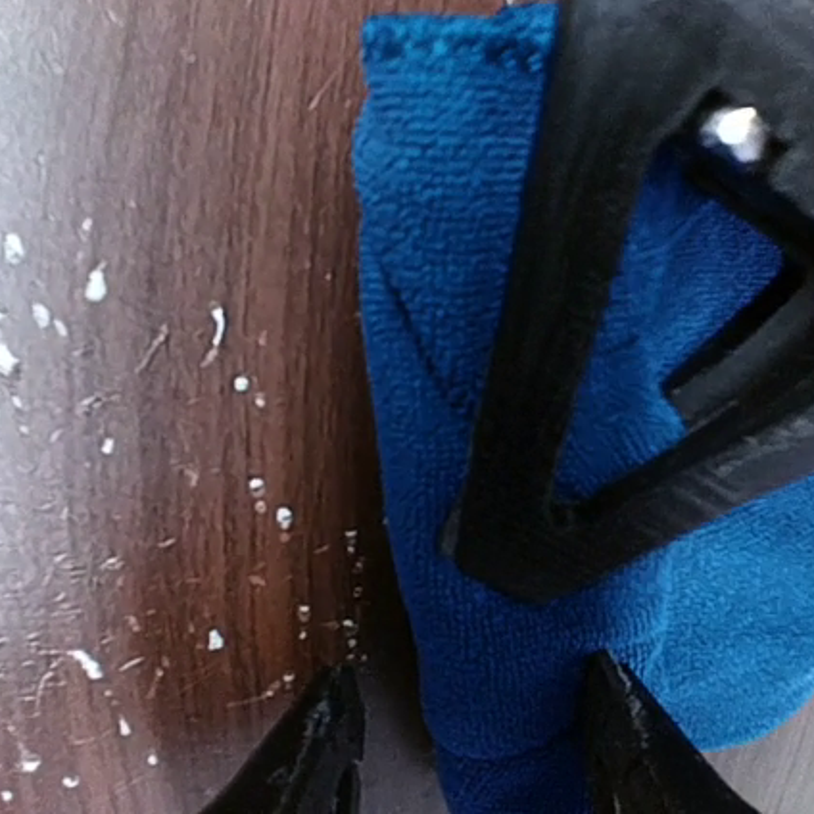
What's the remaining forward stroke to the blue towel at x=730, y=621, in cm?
2 cm

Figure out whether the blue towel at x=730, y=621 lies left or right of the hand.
right

